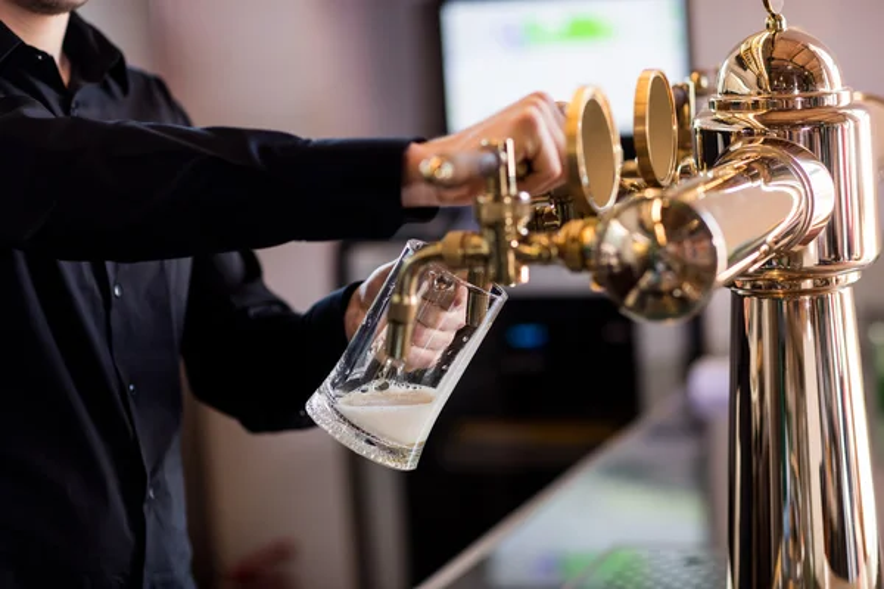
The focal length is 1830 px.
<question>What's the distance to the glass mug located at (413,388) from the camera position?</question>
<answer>About 4.8 feet.</answer>
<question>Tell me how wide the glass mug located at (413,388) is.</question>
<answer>It measures about 0.3 feet.</answer>
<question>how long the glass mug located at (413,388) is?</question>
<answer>It measures roughly 0.5 feet.</answer>
